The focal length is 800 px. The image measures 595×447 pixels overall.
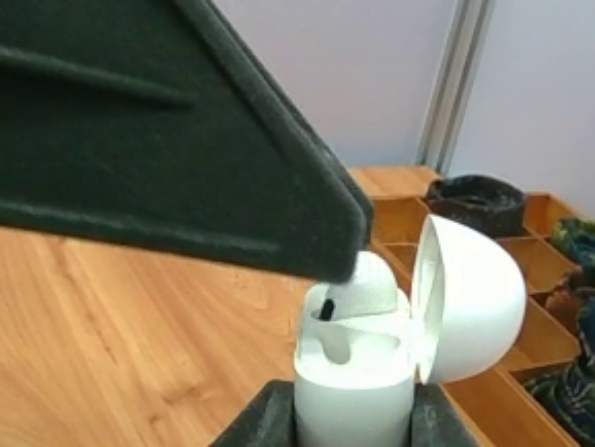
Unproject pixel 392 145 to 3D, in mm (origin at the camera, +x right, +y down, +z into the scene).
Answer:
(115, -92, 963)

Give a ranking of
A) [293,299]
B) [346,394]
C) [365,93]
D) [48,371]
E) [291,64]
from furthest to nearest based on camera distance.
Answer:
[365,93], [291,64], [293,299], [48,371], [346,394]

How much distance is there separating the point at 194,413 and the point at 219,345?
7.8 centimetres

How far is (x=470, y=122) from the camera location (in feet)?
3.10

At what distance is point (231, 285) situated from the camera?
25.62 inches

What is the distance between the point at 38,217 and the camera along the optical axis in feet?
0.41

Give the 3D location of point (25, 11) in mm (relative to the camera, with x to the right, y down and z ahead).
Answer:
(-39, -31, 126)

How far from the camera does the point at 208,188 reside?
12.7cm

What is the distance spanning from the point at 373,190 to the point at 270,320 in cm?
29.9

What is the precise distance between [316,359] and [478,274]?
30 millimetres

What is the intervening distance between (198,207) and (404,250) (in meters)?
0.54

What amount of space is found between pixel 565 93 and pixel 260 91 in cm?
74.6

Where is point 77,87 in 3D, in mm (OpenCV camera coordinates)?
(-32, -20, 126)

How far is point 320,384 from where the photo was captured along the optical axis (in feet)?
0.41

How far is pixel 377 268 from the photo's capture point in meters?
0.14

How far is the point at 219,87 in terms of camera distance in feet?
0.41

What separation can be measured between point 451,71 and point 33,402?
623 mm

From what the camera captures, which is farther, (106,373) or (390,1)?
(390,1)

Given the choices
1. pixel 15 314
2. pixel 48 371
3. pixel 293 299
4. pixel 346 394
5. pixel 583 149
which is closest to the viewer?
pixel 346 394

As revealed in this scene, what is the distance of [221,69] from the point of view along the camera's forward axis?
0.414 feet

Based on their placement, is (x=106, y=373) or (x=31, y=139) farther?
(x=106, y=373)

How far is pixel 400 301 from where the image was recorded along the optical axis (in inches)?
5.40
